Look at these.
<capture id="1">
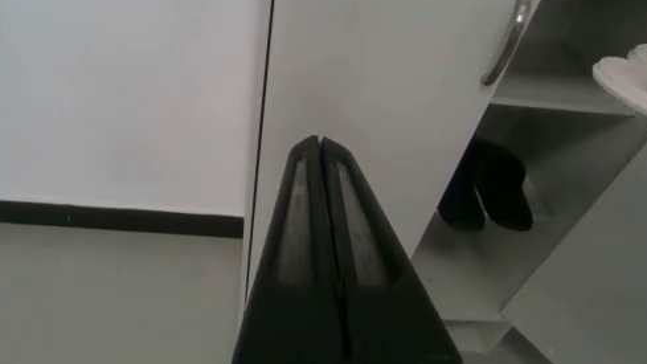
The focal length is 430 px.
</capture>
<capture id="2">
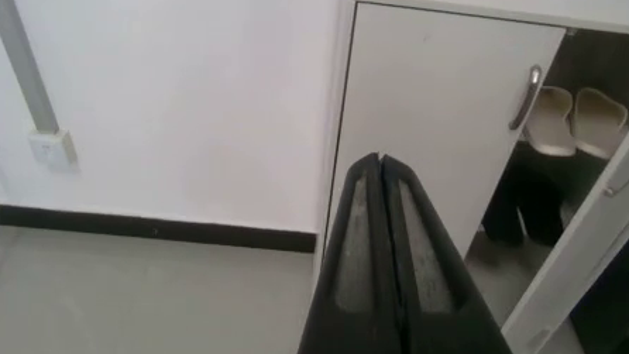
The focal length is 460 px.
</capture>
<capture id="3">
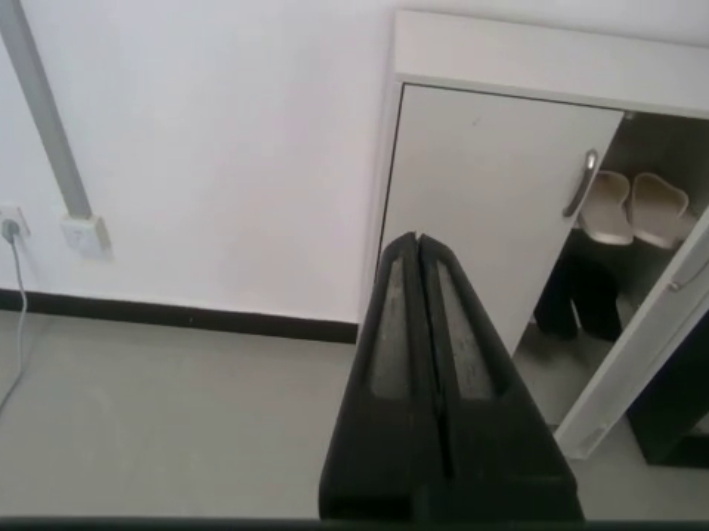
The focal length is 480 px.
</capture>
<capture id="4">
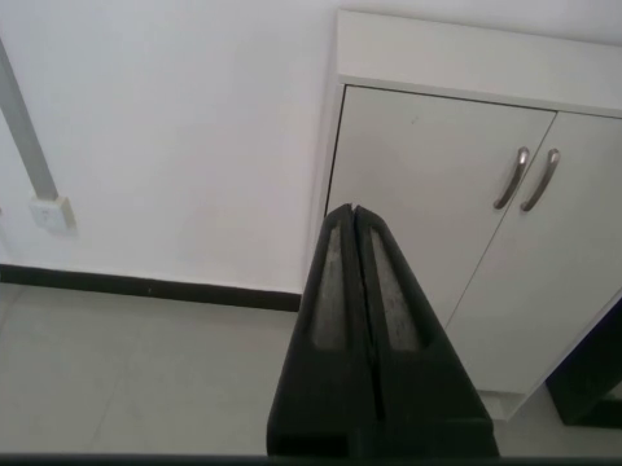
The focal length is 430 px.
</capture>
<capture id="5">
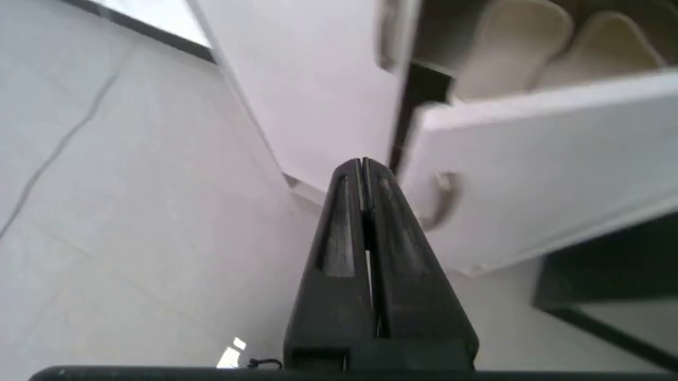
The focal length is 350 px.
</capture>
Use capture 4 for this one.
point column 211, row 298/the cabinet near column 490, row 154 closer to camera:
The cabinet near column 490, row 154
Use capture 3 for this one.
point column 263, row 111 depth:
82 centimetres
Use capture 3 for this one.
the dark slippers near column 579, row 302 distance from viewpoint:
85 centimetres
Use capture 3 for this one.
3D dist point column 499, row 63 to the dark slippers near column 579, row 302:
49 centimetres
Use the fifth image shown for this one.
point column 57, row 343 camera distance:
95 centimetres
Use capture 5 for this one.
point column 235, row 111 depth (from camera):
108 centimetres
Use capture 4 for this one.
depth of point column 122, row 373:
98 centimetres
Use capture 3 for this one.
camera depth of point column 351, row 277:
105 centimetres
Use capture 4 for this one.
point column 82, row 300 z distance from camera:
110 centimetres
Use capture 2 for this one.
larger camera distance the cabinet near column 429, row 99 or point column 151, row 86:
Point column 151, row 86
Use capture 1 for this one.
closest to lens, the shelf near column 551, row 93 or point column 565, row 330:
The shelf near column 551, row 93
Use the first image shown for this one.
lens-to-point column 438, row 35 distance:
41 centimetres
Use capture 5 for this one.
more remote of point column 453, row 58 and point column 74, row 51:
Point column 74, row 51
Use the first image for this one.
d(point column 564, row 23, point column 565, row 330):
49 centimetres
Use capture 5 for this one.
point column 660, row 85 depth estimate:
18 centimetres
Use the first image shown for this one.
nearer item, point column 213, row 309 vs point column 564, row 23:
Point column 564, row 23
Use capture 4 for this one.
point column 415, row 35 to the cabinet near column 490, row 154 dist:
21 centimetres
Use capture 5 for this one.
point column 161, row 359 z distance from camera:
92 centimetres
